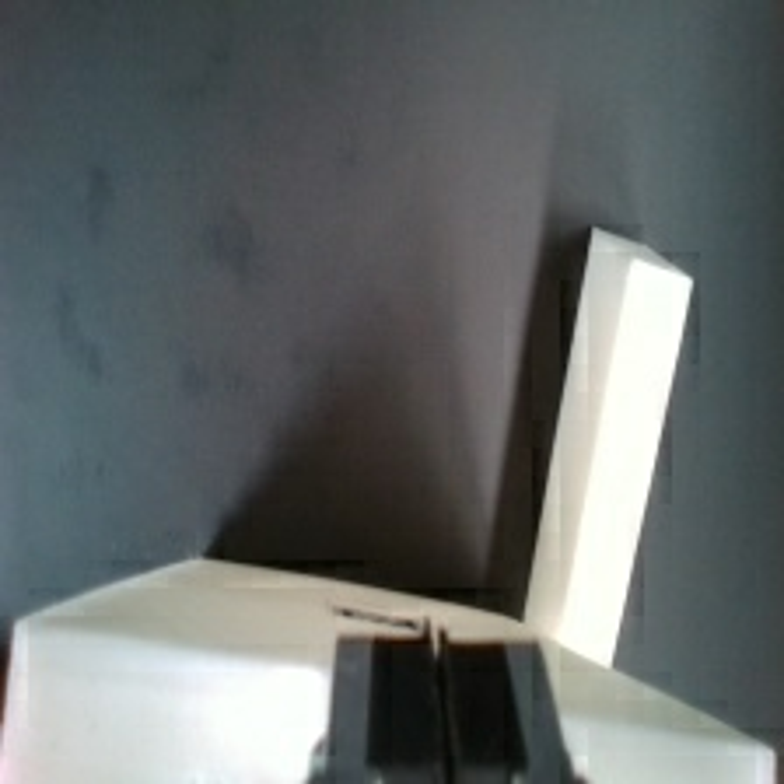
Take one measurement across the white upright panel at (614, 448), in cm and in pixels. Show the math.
True size ≈ 3.5 cm
Edge pixels: (555, 438), (655, 456)
Apparent size = √((655 − 555)² + (456 − 438)²) = 102 px
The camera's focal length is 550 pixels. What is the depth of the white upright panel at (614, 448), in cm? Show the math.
Depth = focal length × true size / apparent size = 550 × 3.5 / 102 = 18.9 cm
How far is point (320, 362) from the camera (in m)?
0.199
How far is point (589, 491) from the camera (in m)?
0.184
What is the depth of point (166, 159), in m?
0.183
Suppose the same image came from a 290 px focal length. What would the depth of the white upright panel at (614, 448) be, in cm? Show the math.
Depth = focal length × true size / apparent size = 290 × 3.5 / 102 = 10.0 cm
